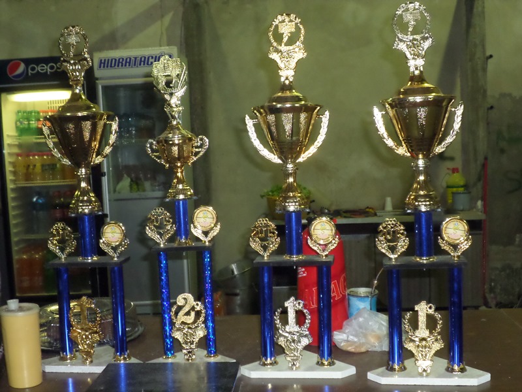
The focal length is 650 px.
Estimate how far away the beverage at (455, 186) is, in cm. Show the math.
Opposite edges: (451, 167), (451, 206)
Physical size ≈ 26.1 cm
Size in pixels = 206 − 167 = 39 px
Distance = focal length × physical size ÷ size in pixels = 650 × 26.1 ÷ 39 = 435.0 cm
